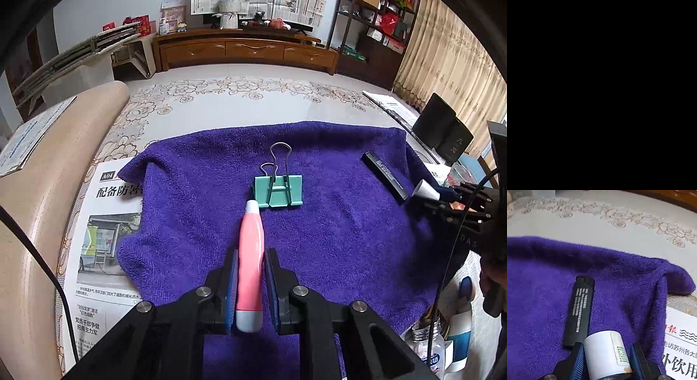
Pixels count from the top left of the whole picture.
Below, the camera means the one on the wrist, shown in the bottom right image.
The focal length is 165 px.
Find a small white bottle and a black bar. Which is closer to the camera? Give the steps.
Small white bottle: at (607, 359), depth ~ 9.9 cm
Black bar: at (580, 315), depth ~ 14.5 cm
Comparison: 9.9 < 14.5
Answer: small white bottle
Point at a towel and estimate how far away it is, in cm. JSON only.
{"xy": [518, 327], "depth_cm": 14.5}
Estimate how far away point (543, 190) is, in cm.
112.2
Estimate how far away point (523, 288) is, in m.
0.171
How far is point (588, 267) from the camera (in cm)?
17.7
